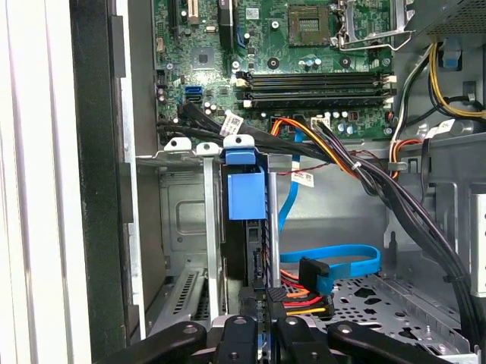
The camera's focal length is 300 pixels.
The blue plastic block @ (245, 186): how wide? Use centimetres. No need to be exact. 2 cm
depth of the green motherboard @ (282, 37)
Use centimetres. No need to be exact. 31 cm
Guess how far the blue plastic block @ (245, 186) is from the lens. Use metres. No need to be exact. 0.17 m
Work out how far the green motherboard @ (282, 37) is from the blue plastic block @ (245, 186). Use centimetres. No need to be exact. 21 cm
